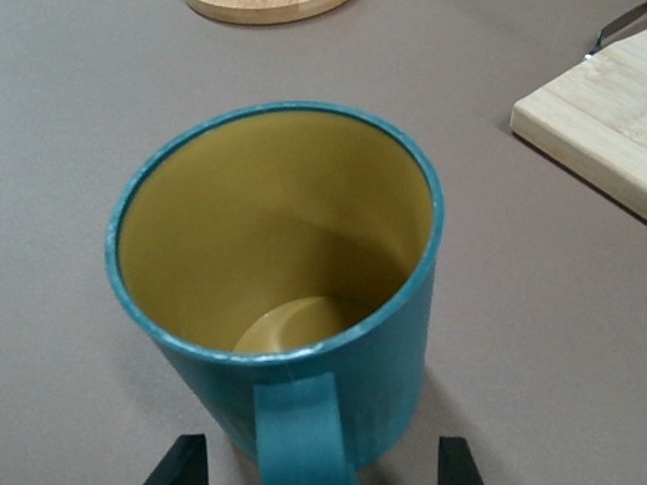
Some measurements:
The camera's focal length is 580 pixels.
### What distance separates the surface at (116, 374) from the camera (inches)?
9 in

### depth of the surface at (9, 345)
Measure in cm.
24 cm

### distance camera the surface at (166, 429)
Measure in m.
0.21 m

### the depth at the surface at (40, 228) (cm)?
28 cm

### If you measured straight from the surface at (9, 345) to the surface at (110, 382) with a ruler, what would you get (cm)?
5 cm

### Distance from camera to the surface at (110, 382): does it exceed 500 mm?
no

